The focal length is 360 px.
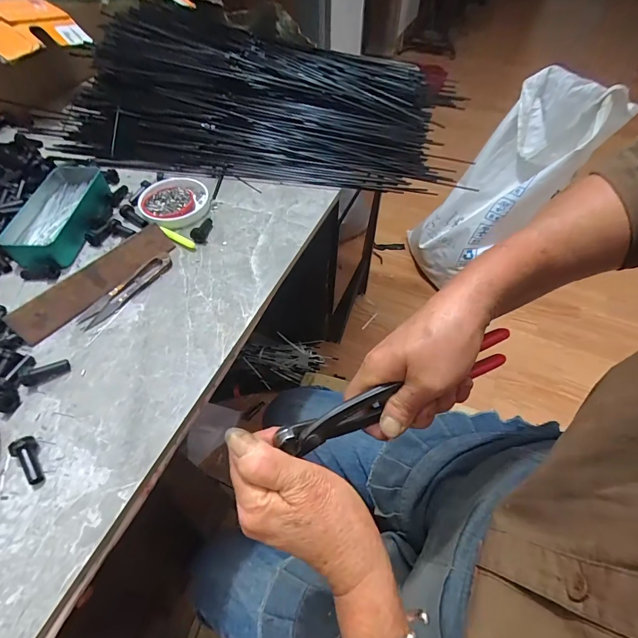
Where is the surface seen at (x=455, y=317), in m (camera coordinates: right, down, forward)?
(0.092, -0.001, 0.243)

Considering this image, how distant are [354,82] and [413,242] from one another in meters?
1.068

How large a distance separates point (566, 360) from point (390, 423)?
131.9 centimetres

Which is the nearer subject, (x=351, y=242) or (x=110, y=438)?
(x=110, y=438)

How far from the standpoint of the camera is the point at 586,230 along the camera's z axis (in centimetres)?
25.8

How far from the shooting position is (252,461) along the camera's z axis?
22.4cm

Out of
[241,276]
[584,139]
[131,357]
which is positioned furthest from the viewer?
[584,139]

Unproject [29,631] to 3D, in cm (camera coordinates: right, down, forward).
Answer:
(-19.2, 20.7, 23.9)

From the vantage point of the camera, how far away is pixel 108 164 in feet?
1.852

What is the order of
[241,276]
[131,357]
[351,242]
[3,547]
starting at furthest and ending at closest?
[351,242] → [241,276] → [131,357] → [3,547]

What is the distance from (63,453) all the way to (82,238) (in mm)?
277

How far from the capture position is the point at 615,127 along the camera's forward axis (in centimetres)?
113.3

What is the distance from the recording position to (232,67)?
0.582 m

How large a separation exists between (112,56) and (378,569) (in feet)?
2.562

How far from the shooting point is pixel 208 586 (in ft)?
1.560

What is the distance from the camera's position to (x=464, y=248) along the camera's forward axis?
1.278 m

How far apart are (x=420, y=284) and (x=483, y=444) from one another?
1.118 metres

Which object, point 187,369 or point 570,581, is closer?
point 570,581

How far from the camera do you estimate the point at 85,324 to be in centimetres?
38.3

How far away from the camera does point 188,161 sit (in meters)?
0.557

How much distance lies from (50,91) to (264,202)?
1.612ft

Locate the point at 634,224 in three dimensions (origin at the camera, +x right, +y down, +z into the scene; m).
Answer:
(0.225, -0.068, 0.257)

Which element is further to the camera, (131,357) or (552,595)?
(131,357)
